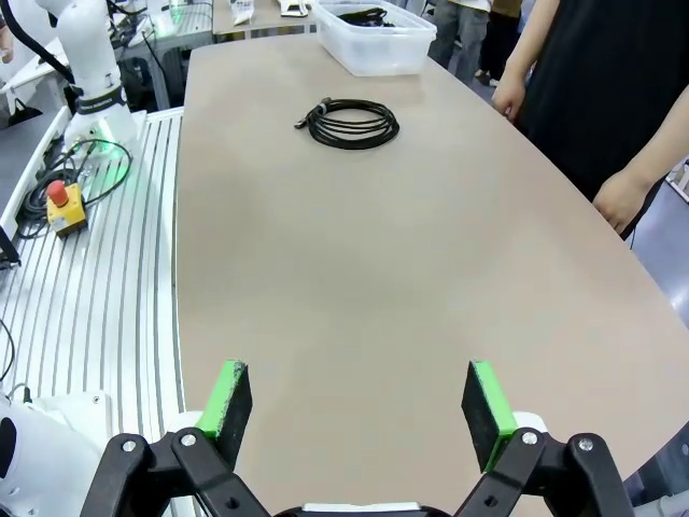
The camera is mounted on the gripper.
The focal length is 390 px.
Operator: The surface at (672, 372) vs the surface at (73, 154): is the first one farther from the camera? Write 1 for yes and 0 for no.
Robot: 0
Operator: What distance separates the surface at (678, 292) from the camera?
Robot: 62.9 inches.
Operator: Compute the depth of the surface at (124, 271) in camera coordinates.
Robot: It's roughly 23.1 inches from the lens.
